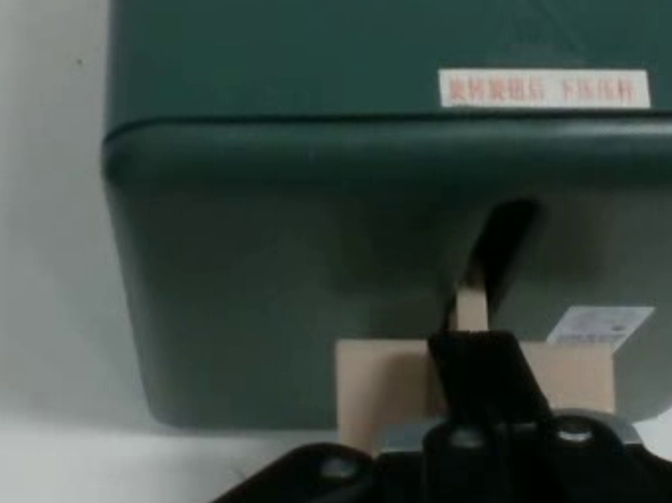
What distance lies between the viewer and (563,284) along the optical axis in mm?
216

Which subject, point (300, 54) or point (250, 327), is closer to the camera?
point (300, 54)

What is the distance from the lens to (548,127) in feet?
0.58

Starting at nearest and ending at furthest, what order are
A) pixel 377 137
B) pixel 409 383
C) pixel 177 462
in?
pixel 377 137, pixel 409 383, pixel 177 462

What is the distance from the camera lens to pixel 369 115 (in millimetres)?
174

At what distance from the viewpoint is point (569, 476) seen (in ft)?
0.47

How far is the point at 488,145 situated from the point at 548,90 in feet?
0.04

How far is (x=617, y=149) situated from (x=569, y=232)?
0.074ft

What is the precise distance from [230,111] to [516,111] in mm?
41

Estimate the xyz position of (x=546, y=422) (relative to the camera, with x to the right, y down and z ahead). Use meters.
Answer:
(0.028, 0.023, 0.161)

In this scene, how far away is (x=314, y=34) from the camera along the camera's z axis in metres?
0.18

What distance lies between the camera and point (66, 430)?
31.8cm

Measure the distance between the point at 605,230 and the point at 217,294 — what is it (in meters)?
0.07

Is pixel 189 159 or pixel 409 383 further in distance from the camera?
pixel 409 383

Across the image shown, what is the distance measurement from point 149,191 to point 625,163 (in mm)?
70

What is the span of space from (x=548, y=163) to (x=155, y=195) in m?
0.06

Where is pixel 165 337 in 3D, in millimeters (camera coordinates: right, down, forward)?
(-34, 17, 240)

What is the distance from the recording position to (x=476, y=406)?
168 mm

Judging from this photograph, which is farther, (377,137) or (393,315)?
(393,315)

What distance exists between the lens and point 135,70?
0.18 m

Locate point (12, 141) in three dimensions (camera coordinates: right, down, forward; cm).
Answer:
(-9.6, -3.3, 35.4)

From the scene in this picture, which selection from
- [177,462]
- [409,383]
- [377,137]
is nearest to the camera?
[377,137]

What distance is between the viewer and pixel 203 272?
20.6cm
